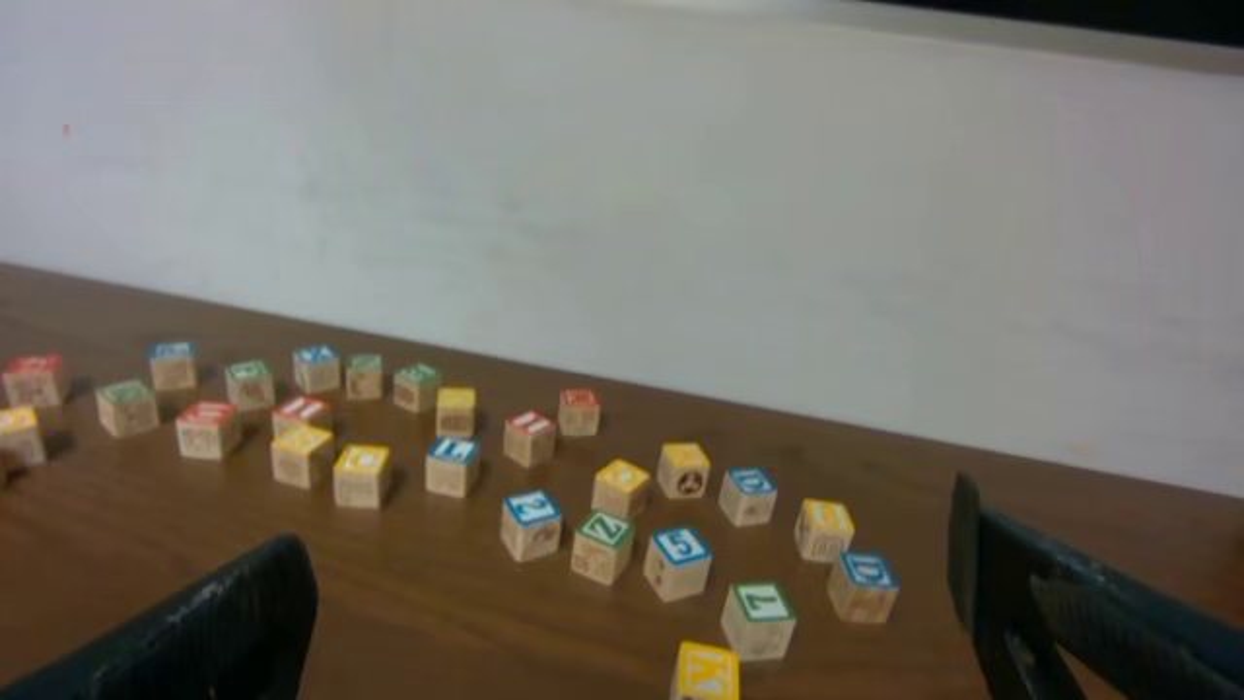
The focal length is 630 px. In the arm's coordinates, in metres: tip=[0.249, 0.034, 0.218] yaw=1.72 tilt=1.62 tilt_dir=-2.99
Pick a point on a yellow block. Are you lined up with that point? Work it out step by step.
Yellow block: pixel (706, 662)
Going straight down, the gripper lands: below the picture
Error right in the picture ≈ 0.072 m
Error up in the picture ≈ 0.162 m
Picture right, in the arm's axes = (cos(yaw), sin(yaw)) = (cos(1.72), sin(1.72)) = (-0.149, 0.989)
Picture up, in the arm's axes = (-sin(yaw), cos(yaw)) = (-0.989, -0.149)
Move = error right * picture right + error up * picture up = 0.072 * (-0.149, 0.989) + 0.162 * (-0.989, -0.149) = (-0.171, 0.047) m
Target = tip + move = (0.249, 0.034) + (-0.171, 0.047) = (0.078, 0.081) m
Length of the move = sqrt((-0.171)^2 + 0.047^2) = 0.177 m
Lined up (within 0.02 m)? 0.177 >= 0.02, so no
